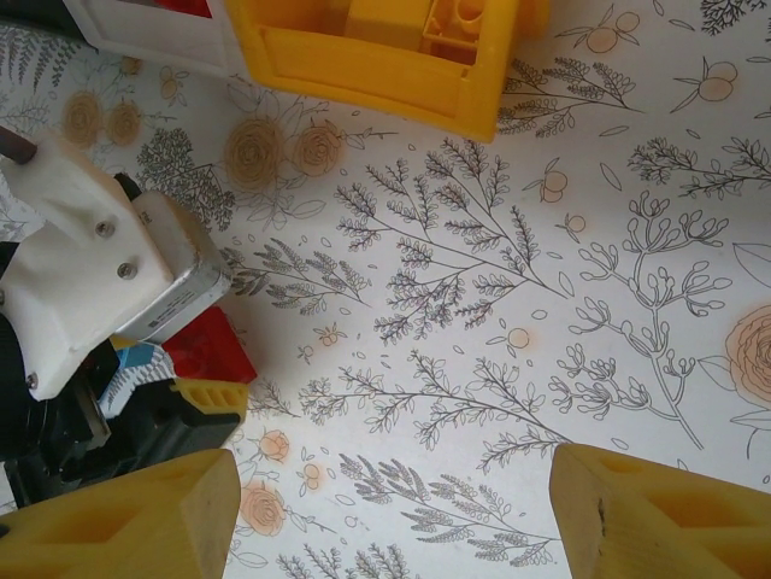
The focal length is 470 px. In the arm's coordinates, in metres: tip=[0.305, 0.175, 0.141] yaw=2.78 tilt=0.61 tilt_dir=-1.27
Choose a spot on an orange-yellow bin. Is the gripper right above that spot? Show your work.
Orange-yellow bin: pixel (362, 66)
Spot straight below the gripper: (503, 375)
Error right in the picture ≈ -0.046 m
Error up in the picture ≈ 0.128 m
Picture right, in the arm's axes = (cos(yaw), sin(yaw)) = (cos(2.78), sin(2.78)) = (-0.935, 0.354)
Picture up, in the arm's axes = (-sin(yaw), cos(yaw)) = (-0.354, -0.935)
Move = error right · picture right + error up · picture up = -0.046 · (-0.935, 0.354) + 0.128 · (-0.354, -0.935) = (-0.002, -0.136) m
Goal = tip + move = (0.305, 0.175) + (-0.002, -0.136) = (0.303, 0.039) m
Length of the move = √((-0.002)² + (-0.136)²) = 0.136 m
Lined up (within 0.02 m)? 0.136 ≥ 0.02, so no
